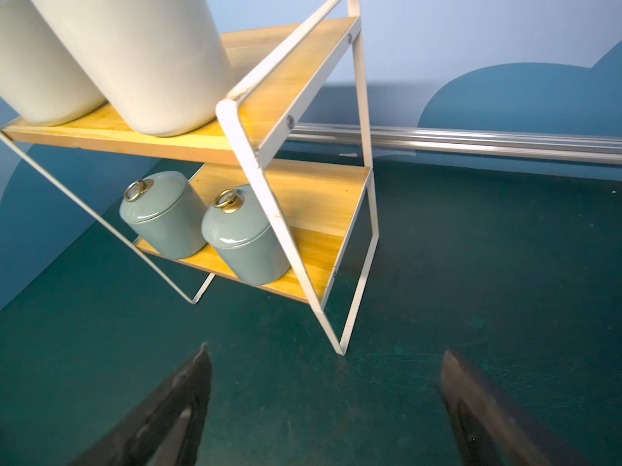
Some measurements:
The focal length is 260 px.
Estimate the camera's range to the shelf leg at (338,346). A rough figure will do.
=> Roughly 36 centimeters from the viewpoint.
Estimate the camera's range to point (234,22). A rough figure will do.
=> Roughly 54 centimeters from the viewpoint.
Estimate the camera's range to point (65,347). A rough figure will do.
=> Roughly 51 centimeters from the viewpoint.
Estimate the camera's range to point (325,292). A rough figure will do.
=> Roughly 28 centimeters from the viewpoint.
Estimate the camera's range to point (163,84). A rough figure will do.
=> Roughly 14 centimeters from the viewpoint.
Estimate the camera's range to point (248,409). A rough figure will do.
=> Roughly 38 centimeters from the viewpoint.
